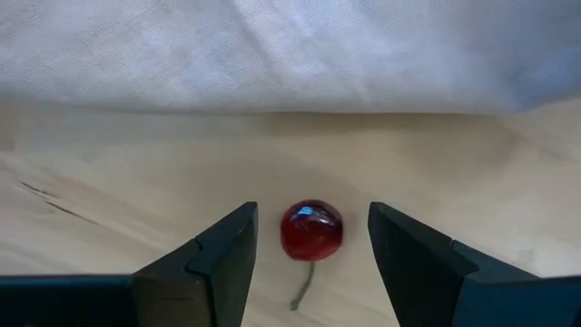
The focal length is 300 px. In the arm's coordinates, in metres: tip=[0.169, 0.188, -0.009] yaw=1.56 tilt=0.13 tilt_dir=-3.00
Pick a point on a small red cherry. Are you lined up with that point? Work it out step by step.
Small red cherry: pixel (310, 230)
Spot straight below the gripper: (320, 217)
Offset right in the picture ≈ -0.004 m
Offset up in the picture ≈ -0.003 m
Picture right, in the arm's axes = (cos(yaw), sin(yaw)) = (cos(1.56), sin(1.56)) = (0.011, 1.000)
Picture up, in the arm's axes = (-sin(yaw), cos(yaw)) = (-1.000, 0.011)
Move = offset right · picture right + offset up · picture up = -0.004 · (0.011, 1.000) + (-0.003) · (-1.000, 0.011) = (0.003, -0.004) m
New position = tip + move = (0.169, 0.188) + (0.003, -0.004) = (0.172, 0.184) m
Length of the move = √(0.003² + (-0.004)²) = 0.005 m
Lined up (within 0.02 m)? 0.005 < 0.02, so yes
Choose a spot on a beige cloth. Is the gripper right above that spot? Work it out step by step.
Beige cloth: pixel (290, 49)
Spot straight below the gripper: (320, 217)
Offset right in the picture ≈ -0.011 m
Offset up in the picture ≈ 0.058 m
Picture right, in the arm's axes = (cos(yaw), sin(yaw)) = (cos(1.56), sin(1.56)) = (0.011, 1.000)
Picture up, in the arm's axes = (-sin(yaw), cos(yaw)) = (-1.000, 0.011)
Move = offset right · picture right + offset up · picture up = -0.011 · (0.011, 1.000) + 0.058 · (-1.000, 0.011) = (-0.058, -0.010) m
New position = tip + move = (0.169, 0.188) + (-0.058, -0.010) = (0.111, 0.178) m
Length of the move = √((-0.058)² + (-0.010)²) = 0.059 m
Lined up (within 0.02 m)? 0.059 ≥ 0.02, so no
